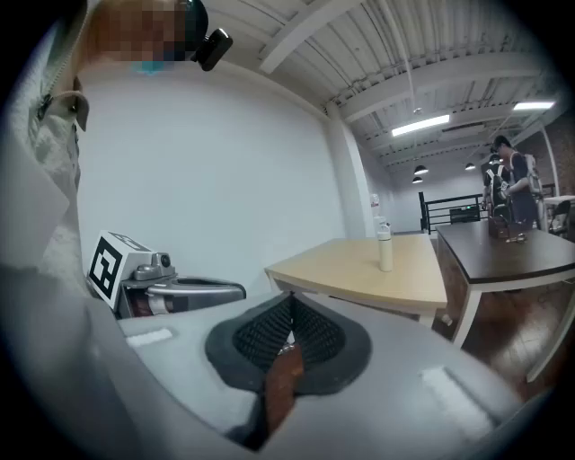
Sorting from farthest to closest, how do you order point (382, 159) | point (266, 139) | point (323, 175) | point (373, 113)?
point (382, 159) → point (373, 113) → point (323, 175) → point (266, 139)

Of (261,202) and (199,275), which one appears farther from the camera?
(261,202)

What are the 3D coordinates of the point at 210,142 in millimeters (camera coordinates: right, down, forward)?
(-568, -592, 780)

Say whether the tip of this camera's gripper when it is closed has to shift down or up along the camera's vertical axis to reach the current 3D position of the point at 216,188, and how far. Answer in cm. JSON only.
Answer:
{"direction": "up", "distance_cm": 30.8}

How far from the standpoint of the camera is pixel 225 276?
80.6 cm

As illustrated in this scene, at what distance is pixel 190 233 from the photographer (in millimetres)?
695

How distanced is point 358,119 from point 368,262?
2.800 meters

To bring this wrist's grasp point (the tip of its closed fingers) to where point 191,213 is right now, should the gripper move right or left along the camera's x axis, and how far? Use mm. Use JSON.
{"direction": "left", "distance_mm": 590}

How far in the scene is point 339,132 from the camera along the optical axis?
167.0 cm

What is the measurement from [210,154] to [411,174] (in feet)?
19.376

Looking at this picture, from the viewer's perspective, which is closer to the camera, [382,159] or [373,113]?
[373,113]

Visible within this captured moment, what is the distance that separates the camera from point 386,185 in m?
3.794

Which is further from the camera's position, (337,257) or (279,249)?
(279,249)

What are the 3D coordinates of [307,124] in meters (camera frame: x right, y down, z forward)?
(0.198, -1.296, 1.479)

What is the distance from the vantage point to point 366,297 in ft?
1.454

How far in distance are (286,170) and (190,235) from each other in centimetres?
93.6

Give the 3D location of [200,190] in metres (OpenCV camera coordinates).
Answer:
(-0.570, -0.231, 0.745)

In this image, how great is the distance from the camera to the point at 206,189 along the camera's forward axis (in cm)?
76.6

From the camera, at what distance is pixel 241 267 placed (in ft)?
2.881

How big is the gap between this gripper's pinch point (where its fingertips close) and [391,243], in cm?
61.3

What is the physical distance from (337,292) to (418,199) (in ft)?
18.310

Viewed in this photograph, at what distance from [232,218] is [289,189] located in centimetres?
58.9

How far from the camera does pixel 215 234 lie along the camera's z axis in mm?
788

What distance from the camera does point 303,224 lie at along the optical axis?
128.5cm

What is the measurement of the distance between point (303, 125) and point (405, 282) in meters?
1.786

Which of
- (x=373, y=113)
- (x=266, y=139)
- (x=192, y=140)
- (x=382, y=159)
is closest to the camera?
(x=192, y=140)

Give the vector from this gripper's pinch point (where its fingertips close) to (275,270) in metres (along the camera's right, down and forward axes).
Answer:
(-0.104, 0.241, 0.776)
